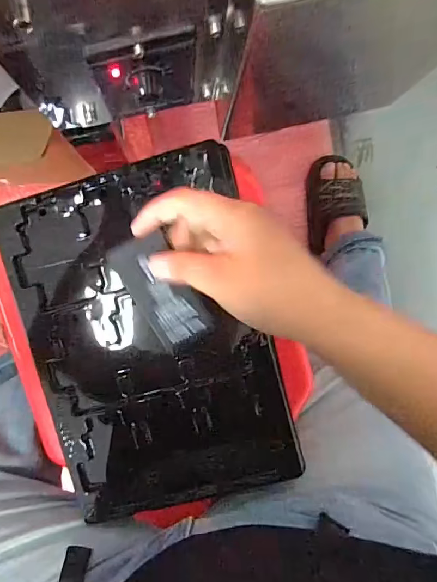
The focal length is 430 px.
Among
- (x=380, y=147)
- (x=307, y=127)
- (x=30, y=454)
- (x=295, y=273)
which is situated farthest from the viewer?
(x=380, y=147)

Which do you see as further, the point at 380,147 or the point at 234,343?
the point at 380,147

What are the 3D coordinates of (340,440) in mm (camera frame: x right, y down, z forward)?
(121, 155, 457)

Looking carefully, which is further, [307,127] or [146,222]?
[307,127]

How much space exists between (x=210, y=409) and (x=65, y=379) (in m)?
0.147

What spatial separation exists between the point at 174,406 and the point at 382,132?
30.11 inches

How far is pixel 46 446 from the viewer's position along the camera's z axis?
449 mm

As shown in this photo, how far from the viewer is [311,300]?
0.898 feet

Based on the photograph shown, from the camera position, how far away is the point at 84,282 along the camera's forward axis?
1.344 ft

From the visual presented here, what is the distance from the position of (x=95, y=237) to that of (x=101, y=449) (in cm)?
21.5

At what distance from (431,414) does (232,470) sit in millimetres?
217

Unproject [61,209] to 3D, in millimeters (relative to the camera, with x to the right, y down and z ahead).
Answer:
(-152, -78, 400)

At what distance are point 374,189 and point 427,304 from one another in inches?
10.30

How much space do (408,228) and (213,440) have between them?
752 millimetres

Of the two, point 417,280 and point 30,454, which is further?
point 417,280

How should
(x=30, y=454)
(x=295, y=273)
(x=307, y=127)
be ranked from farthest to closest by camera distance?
(x=307, y=127) → (x=30, y=454) → (x=295, y=273)

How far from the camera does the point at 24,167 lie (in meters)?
0.827

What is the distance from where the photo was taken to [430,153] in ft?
3.167

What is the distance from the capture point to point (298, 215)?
944 mm

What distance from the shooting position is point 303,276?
272 millimetres

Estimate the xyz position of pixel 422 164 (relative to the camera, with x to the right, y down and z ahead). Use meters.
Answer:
(0.401, -0.251, 0.969)

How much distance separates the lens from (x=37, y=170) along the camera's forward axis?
0.847 meters

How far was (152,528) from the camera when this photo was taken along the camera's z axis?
404 mm
